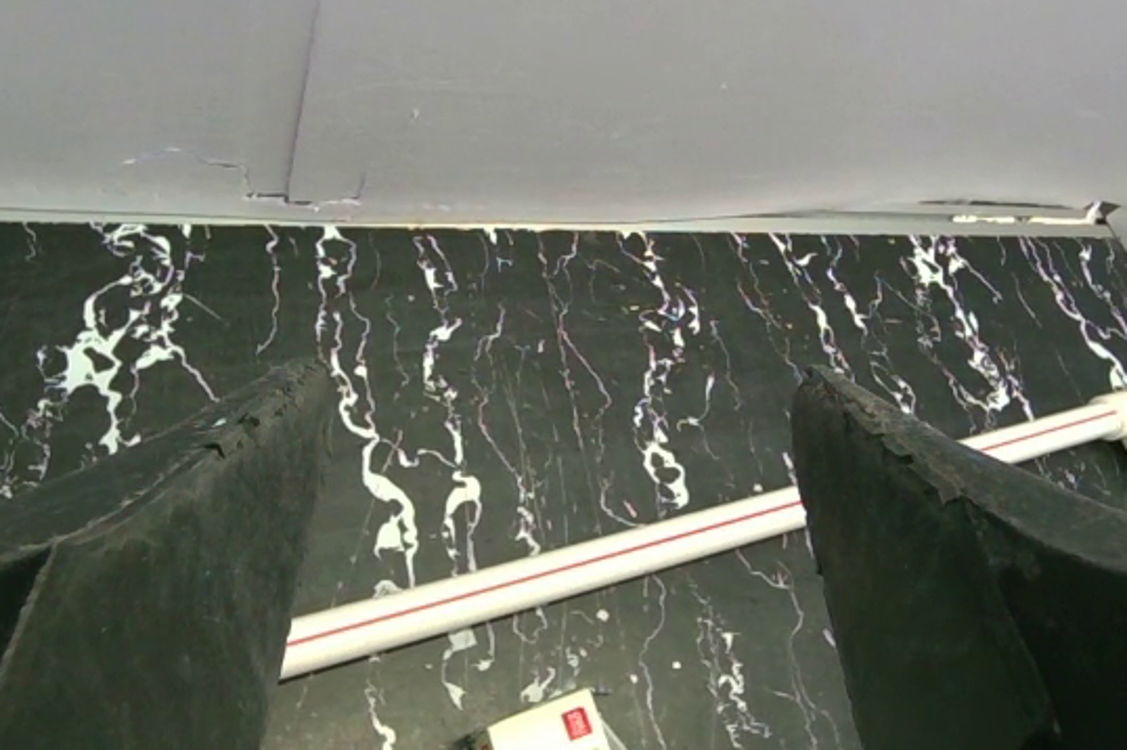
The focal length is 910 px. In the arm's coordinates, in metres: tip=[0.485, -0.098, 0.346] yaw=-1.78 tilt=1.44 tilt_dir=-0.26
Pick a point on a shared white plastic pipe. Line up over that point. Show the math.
Shared white plastic pipe: at (357, 631)
Going straight down, the gripper lands at: (314, 668)
Gap right in the picture ≈ 0.016 m
Gap up in the picture ≈ 0.017 m
Picture right, in the arm's axes = (cos(yaw), sin(yaw)) = (cos(-1.78), sin(-1.78)) = (-0.208, -0.978)
Picture up, in the arm's axes = (-sin(yaw), cos(yaw)) = (0.978, -0.208)
Move = gap right · picture right + gap up · picture up = 0.016 · (-0.208, -0.978) + 0.017 · (0.978, -0.208) = (0.013, -0.019) m
Goal = tip + move = (0.485, -0.098) + (0.013, -0.019) = (0.498, -0.117) m
Length of the move = √(0.013² + (-0.019)²) = 0.023 m
Lined up already (within 0.02 m)? 0.023 ≥ 0.02, so no
